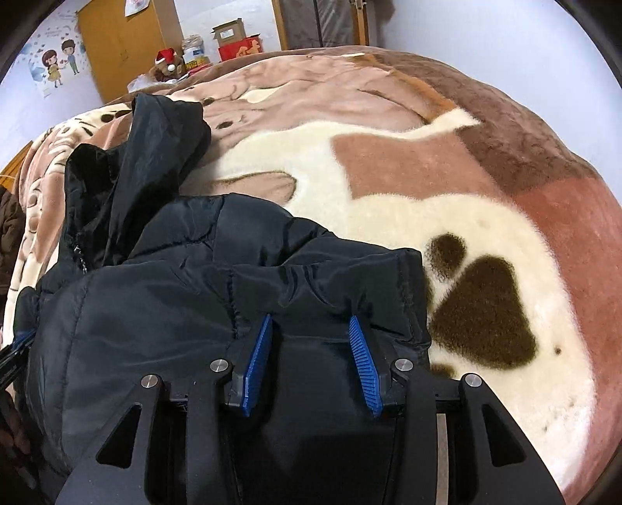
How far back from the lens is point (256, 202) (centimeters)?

It's roughly 15.4 centimeters from the lens.

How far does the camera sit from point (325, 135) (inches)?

About 10.1 inches.

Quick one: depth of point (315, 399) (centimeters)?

9.5 centimeters from the camera.

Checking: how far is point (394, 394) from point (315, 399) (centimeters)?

Straight line: 4.3 centimeters.

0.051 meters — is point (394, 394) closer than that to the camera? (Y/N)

N

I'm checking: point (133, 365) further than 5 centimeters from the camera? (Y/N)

Y

